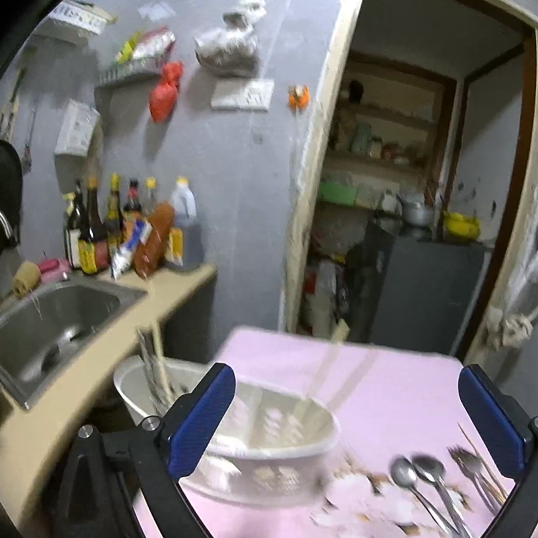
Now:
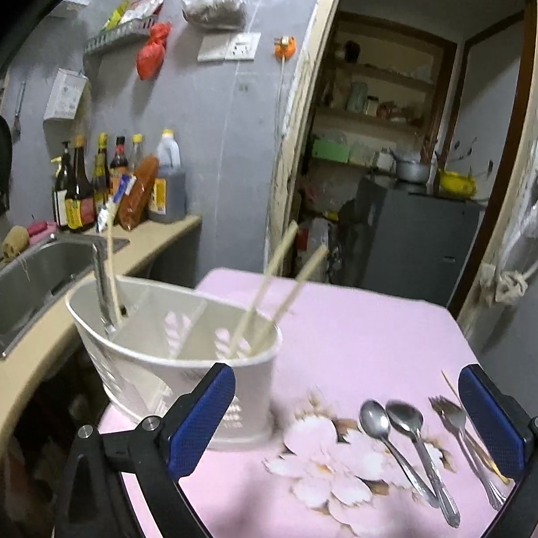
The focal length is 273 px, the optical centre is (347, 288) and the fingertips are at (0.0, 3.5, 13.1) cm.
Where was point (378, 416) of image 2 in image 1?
[406, 470]
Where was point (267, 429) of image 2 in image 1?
[312, 488]
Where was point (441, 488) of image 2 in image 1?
[462, 526]
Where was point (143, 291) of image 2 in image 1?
[193, 377]
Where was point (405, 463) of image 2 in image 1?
[430, 506]
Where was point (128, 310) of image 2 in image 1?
[175, 389]
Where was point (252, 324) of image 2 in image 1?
[308, 412]
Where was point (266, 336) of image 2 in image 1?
[322, 422]
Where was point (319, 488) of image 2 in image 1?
[361, 534]
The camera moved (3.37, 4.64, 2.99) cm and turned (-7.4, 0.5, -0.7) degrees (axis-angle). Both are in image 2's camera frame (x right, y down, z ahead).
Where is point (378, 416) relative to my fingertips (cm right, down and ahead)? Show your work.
Match in image 1: (406, 470)
Lens distortion: too large to triangulate
Estimated depth ≈ 27.0 cm
Right of the camera ≈ 3.3 cm
Down from the camera ≈ 13.8 cm
From the fingertips = (right, down, depth) − fingertips = (3.3, 13.8, 27.0) − (0.0, 3.5, 13.1) = (3.3, 10.3, 13.9) cm
Between the fingers? no
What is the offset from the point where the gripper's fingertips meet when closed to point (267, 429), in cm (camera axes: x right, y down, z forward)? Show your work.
Match in image 1: (312, 488)
Lens distortion: too large to triangulate
Estimated depth ≈ 21.8 cm
Right of the camera ≈ -7.3 cm
Down from the camera ≈ 12.9 cm
From the fingertips = (right, down, depth) − fingertips = (-7.3, 12.9, 21.8) − (0.0, 3.5, 13.1) = (-7.3, 9.4, 8.7) cm
Between the fingers? no
